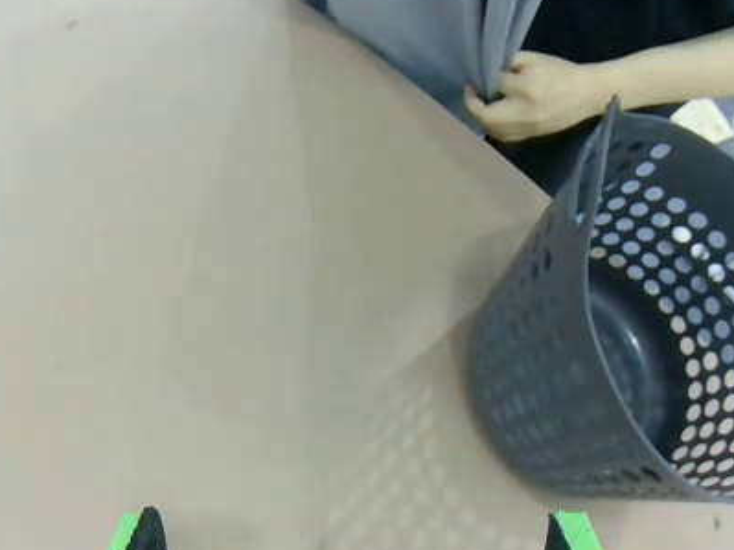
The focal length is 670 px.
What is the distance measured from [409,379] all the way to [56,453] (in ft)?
0.856

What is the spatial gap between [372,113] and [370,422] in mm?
280

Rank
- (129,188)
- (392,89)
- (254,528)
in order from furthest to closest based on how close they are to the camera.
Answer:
(392,89) > (129,188) > (254,528)

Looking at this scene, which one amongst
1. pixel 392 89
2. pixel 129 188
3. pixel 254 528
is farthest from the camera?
pixel 392 89

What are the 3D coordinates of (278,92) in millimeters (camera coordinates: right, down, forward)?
(-77, -162, 573)

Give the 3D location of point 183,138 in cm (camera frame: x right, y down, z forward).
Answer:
(-15.0, -11.4, 52.7)

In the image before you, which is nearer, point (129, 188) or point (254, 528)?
point (254, 528)

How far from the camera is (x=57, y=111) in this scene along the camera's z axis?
507 millimetres

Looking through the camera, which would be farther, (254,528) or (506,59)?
(506,59)

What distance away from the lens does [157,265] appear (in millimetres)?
476

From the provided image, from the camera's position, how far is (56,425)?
40.8cm

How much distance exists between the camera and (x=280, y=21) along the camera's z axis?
61.3 cm

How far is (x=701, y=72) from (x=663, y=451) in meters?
0.316

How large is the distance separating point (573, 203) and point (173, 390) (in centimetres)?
28.8

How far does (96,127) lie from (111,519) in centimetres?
31.0

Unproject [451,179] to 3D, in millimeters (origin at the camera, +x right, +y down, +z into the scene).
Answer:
(75, -86, 585)

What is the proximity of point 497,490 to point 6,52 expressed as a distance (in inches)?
22.13

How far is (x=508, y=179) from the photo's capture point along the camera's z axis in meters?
0.602

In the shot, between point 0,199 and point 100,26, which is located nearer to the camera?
point 0,199

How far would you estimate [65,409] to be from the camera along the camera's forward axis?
1.358ft

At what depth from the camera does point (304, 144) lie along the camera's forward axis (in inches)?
21.90

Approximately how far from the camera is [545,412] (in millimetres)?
380

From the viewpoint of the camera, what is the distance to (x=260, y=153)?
54.1 cm
